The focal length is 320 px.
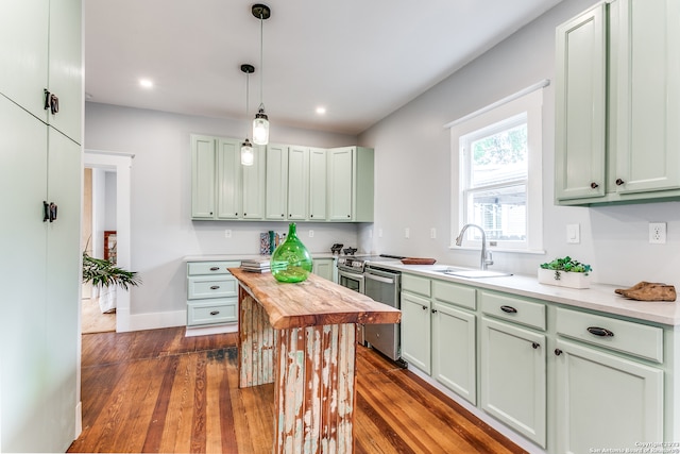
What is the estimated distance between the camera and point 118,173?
397 centimetres

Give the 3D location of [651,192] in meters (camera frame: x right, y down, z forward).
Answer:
(1.45, -0.16, 1.50)

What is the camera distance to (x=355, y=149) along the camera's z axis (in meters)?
4.59

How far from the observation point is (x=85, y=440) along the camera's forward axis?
188cm

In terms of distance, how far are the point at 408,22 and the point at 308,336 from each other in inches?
91.3

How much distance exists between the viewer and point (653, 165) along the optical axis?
148cm

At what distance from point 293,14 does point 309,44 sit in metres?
0.37

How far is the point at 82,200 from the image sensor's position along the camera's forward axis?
1992mm

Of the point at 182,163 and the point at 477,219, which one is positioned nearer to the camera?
the point at 477,219

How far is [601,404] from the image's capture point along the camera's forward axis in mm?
1417

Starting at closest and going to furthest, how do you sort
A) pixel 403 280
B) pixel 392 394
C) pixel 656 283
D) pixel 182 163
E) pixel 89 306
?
pixel 656 283, pixel 392 394, pixel 403 280, pixel 182 163, pixel 89 306

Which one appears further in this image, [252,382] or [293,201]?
[293,201]

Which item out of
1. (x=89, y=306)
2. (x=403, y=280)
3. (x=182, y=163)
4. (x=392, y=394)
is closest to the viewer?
(x=392, y=394)

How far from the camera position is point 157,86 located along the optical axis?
3.46 meters

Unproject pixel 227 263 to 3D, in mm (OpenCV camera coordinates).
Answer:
(-1385, 446, 3975)

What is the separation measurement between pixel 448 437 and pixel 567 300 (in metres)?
1.08

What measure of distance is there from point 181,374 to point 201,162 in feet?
8.17

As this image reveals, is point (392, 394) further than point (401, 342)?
No

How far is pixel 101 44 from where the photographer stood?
105 inches

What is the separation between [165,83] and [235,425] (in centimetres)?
329

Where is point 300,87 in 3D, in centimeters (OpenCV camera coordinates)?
(-43, -150, 347)

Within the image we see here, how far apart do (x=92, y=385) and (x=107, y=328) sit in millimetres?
1819

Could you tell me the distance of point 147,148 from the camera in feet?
13.5
